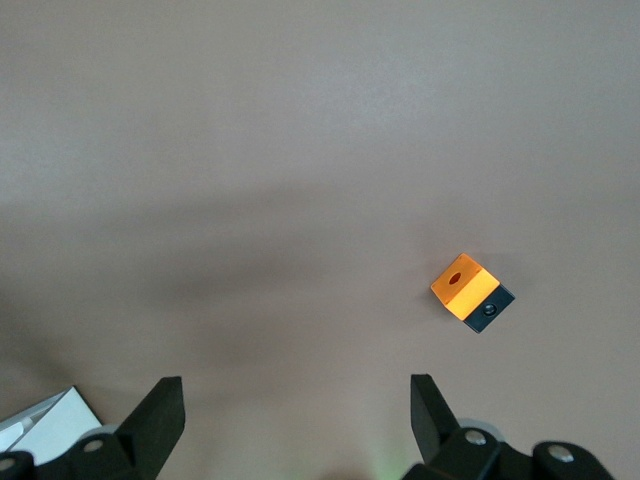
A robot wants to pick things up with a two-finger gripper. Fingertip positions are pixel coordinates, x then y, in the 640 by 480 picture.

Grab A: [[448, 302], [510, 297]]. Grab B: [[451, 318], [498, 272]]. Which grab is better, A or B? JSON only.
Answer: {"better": "B", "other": "finger_hits_object"}

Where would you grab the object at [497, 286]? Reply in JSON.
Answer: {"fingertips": [[447, 312], [492, 269]]}

